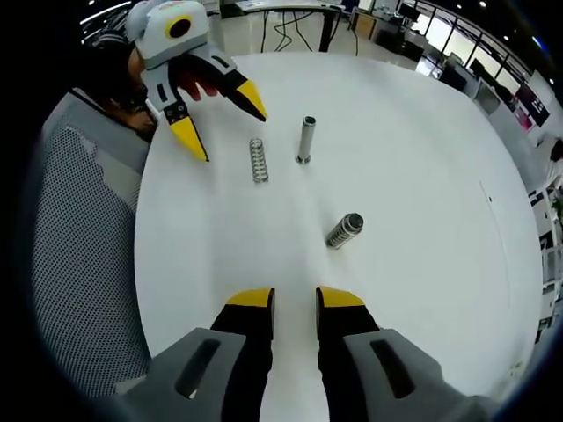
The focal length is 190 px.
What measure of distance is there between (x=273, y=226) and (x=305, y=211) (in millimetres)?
34

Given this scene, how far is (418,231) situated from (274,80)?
1.086 ft

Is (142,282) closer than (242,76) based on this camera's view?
Yes

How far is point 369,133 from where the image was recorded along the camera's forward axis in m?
0.234

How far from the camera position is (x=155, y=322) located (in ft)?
0.394

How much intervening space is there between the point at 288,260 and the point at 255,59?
17.31 inches

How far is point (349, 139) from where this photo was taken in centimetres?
22.4

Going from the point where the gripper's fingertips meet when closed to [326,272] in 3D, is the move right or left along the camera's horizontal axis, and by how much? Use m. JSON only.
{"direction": "right", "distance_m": 0.029}

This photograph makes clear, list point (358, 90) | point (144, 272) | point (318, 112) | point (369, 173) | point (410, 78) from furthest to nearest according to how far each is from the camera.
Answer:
point (410, 78) > point (358, 90) > point (318, 112) > point (369, 173) > point (144, 272)

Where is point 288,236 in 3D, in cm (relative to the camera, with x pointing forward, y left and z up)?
(16.7, 0.1, -2.6)

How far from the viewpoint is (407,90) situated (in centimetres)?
32.4

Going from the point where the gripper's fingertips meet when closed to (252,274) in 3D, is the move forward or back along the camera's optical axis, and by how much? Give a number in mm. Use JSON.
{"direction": "forward", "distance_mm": 25}

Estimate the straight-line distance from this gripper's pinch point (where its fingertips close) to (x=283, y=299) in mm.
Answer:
25

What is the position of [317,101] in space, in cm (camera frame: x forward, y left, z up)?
(25.7, -4.4, 16.7)

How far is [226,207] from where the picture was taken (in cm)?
17.6

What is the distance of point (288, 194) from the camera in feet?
0.606

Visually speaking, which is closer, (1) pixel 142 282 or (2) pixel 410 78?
(1) pixel 142 282

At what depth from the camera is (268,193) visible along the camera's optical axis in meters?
0.184

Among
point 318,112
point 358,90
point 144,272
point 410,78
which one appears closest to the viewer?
point 144,272

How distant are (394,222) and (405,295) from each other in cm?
7.9

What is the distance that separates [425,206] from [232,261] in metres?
0.229

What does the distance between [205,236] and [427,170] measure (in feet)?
0.973

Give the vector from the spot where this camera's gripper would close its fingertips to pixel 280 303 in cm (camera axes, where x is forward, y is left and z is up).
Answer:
(1.6, 1.2, -1.9)

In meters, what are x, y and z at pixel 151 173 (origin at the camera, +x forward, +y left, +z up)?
(0.191, 0.178, 0.044)

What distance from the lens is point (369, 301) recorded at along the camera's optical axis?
0.143 m

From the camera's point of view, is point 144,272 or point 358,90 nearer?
point 144,272

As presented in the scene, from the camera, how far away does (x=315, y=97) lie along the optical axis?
0.861 feet
